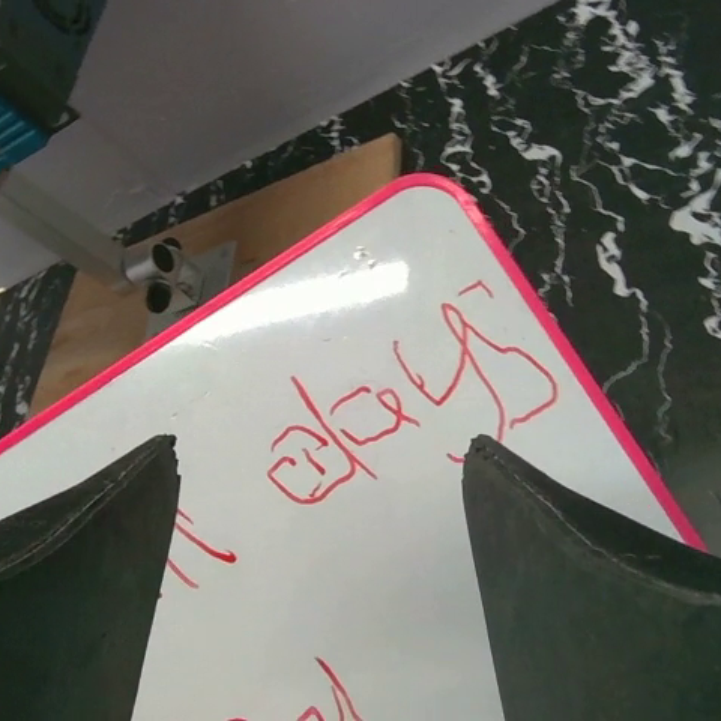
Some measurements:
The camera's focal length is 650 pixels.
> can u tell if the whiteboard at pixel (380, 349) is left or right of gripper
right
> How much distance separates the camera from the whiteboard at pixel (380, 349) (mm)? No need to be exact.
283 millimeters
